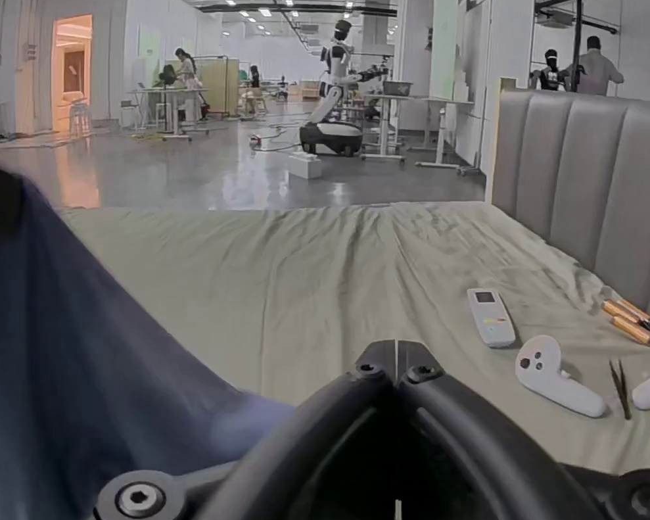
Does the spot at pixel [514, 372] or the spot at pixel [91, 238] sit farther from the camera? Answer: spot at pixel [91, 238]
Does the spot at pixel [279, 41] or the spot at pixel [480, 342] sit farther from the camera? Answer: spot at pixel [279, 41]
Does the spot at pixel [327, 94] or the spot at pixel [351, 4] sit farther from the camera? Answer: spot at pixel [351, 4]
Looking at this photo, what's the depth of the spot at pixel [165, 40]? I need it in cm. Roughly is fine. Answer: 619
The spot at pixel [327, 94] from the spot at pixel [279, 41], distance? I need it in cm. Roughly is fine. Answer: 329
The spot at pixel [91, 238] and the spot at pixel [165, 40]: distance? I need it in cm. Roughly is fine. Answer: 731
